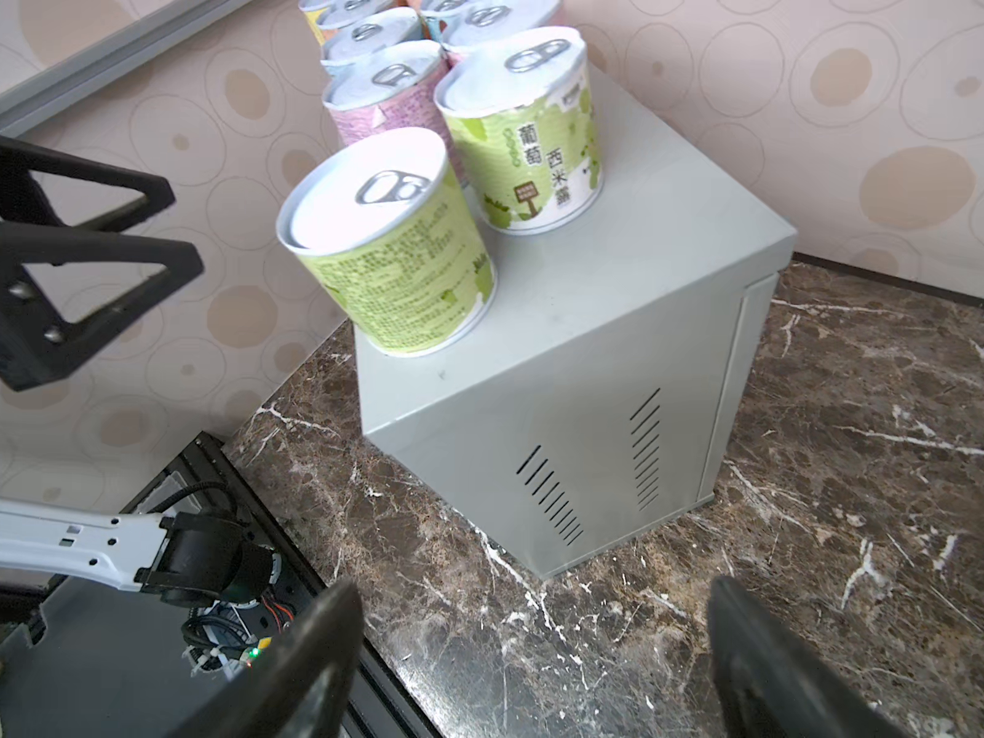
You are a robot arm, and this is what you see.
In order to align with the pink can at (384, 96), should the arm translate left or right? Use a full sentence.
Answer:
With respect to the fingers, the pink can at (384, 96) is located on the left.
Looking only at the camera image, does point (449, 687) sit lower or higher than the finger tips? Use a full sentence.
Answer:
In the camera image, point (449, 687) appears lower than the finger tips.
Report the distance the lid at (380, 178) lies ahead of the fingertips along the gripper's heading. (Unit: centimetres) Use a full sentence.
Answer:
Projected onto the approach axis, the distance from the fingertips to the lid at (380, 178) comes to 12.3 cm.
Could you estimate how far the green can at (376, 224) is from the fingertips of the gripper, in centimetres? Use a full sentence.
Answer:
Distance from the claw tips to the green can at (376, 224) is estimated at 12.6 cm.
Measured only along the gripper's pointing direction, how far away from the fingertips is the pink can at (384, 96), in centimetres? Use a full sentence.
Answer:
Looking down the gripper's axis, the fingertips are behind the pink can at (384, 96) by 19.4 cm.
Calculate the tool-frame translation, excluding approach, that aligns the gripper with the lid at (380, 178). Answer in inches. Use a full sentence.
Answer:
To center the lid at (380, 178) on the tool axis, the gripper moves 2.4 in to the left and 3.0 in up.
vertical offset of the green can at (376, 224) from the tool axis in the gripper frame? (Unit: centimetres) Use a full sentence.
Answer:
For the arm to point straight at the green can at (376, 224), its up/down shift in the gripper's frame is 6.2 cm up.
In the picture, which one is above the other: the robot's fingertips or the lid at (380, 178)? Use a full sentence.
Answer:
The lid at (380, 178) appears above the robot's fingertips in the picture.
